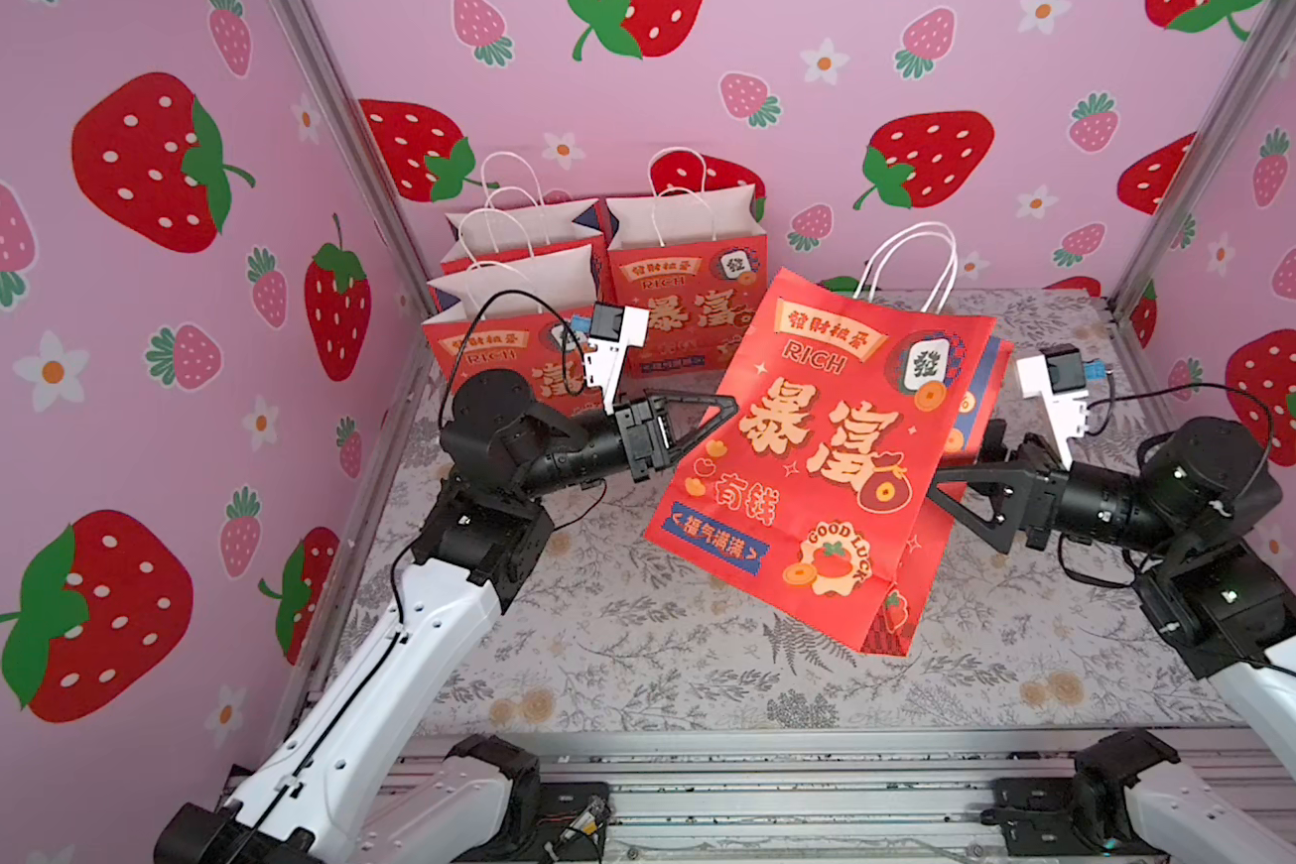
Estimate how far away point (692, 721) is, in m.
0.823
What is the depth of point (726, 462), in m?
0.613
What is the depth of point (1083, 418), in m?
0.555
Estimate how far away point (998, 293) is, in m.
1.267
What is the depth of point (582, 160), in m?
1.071
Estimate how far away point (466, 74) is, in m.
0.944
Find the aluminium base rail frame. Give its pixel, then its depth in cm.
(834, 827), 76.5 cm
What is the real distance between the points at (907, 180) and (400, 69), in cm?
73.2
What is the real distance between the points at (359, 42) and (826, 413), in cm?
78.9
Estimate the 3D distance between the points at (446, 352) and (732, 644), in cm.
49.6
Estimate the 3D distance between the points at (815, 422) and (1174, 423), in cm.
83.0
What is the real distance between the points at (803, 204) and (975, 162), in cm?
26.2
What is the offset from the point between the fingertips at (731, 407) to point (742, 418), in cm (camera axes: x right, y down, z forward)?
0.9, 0.9, -0.1
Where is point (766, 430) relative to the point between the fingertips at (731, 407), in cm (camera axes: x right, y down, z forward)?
3.0, 1.9, -1.6
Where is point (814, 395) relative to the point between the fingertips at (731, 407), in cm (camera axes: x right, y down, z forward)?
7.0, -1.1, -1.8
